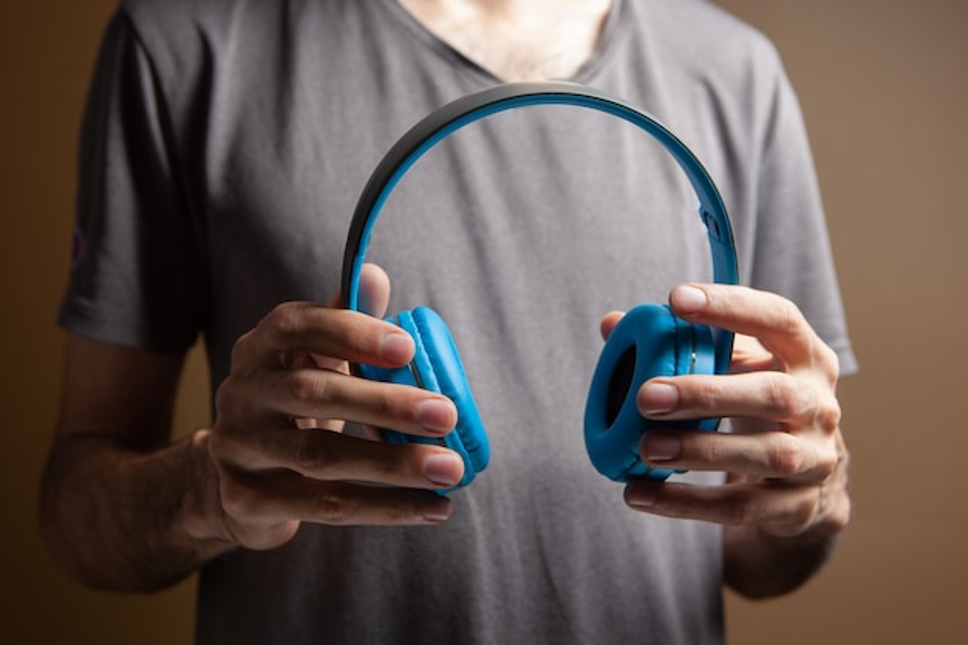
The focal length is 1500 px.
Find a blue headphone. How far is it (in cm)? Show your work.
Pixel: (623, 345)
Edge pixels: (398, 141), (713, 429)
Size in pixels = sqrt((713 - 398)^2 + (429 - 141)^2) = 427 px
Actual size ≈ 18.2 cm
Depth = focal length * actual size / size in pixels = 1500 * 18.2 / 427 = 63.9 cm
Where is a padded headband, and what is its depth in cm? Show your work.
Pixel: (515, 101)
Edge pixels: (379, 163), (713, 184)
Size in pixels = sqrt((713 - 379)^2 + (184 - 163)^2) = 335 px
Actual size ≈ 13.9 cm
Depth = focal length * actual size / size in pixels = 1500 * 13.9 / 335 = 62.2 cm
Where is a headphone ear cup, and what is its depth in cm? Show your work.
Pixel: (441, 381)
Edge pixels: (405, 311), (475, 475)
Size in pixels = sqrt((475 - 405)^2 + (475 - 311)^2) = 178 px
Actual size ≈ 7.6 cm
Depth = focal length * actual size / size in pixels = 1500 * 7.6 / 178 = 64.0 cm
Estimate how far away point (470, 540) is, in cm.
79.2
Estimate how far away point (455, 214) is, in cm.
82.9
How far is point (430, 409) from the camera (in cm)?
60.3
